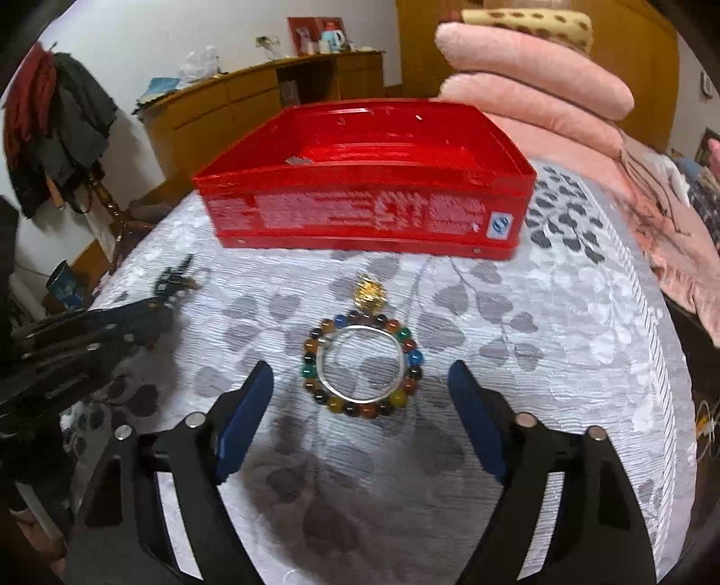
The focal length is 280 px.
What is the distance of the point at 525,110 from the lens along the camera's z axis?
0.573 meters

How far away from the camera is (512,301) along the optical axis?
0.521 ft

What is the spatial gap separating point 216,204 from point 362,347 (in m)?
0.151

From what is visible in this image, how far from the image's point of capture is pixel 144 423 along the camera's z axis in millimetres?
118

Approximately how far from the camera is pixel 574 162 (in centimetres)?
47.8

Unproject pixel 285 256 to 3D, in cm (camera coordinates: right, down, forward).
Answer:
(-5.7, -2.9, 20.2)

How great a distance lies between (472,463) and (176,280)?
0.230 metres

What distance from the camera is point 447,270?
181 millimetres

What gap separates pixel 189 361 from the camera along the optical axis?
0.484ft

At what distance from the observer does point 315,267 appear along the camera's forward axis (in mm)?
192

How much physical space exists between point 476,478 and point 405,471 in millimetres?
34

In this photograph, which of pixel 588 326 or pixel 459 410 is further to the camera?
pixel 588 326

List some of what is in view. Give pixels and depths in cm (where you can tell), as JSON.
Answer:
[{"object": "gold pendant", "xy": [370, 295], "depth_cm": 16.4}, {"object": "silver bangle", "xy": [396, 351]}, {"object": "multicoloured bead bracelet", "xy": [311, 347]}, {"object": "open red box", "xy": [360, 216], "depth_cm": 17.5}, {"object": "coat stand", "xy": [59, 135]}]

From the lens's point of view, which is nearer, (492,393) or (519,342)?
(492,393)

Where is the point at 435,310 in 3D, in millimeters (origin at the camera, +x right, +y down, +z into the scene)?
(44, 9, 160)

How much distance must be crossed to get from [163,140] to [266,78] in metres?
0.722

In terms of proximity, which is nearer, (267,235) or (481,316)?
(481,316)

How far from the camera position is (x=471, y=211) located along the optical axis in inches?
6.17
